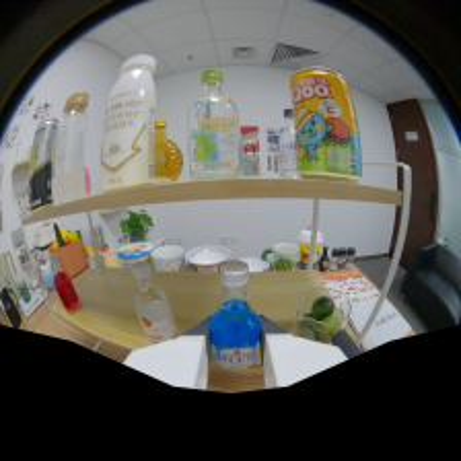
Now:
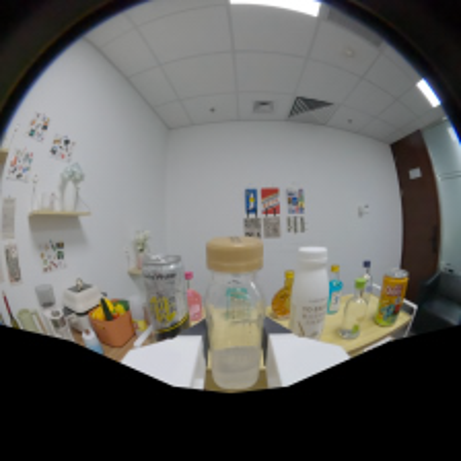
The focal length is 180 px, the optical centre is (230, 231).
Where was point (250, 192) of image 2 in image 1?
hidden
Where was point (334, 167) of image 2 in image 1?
hidden
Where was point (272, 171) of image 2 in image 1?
[252, 110]
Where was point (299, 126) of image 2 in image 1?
[283, 71]
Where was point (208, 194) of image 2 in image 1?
[185, 134]
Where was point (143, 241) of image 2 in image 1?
hidden
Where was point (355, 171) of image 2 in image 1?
hidden
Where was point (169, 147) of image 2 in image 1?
hidden
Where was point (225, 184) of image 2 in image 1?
hidden
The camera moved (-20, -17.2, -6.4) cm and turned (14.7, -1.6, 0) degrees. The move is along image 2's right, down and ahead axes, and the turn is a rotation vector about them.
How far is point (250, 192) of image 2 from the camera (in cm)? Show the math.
Match in image 1: hidden, so can't triangulate
Estimated depth: about 201.0 cm
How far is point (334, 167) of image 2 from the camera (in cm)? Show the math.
Match in image 1: hidden, so can't triangulate
Estimated depth: about 192.8 cm
